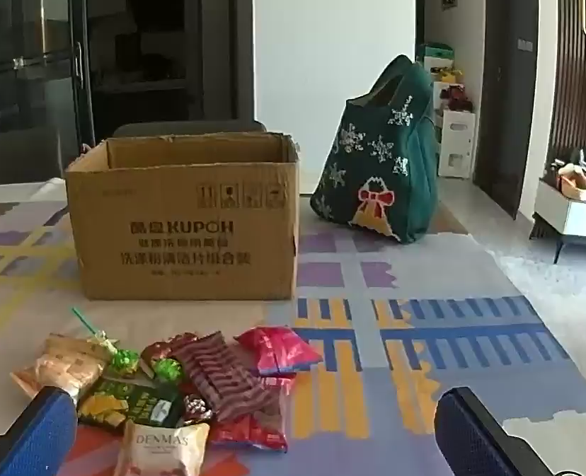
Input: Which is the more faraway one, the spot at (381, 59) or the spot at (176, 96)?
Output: the spot at (176, 96)
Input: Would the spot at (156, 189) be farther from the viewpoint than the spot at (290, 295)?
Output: no
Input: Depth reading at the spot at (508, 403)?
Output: 31.6 cm
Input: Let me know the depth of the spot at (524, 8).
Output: 271.3 cm
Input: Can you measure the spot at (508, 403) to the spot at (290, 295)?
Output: 24.7 cm
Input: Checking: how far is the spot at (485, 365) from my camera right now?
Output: 36.4 cm
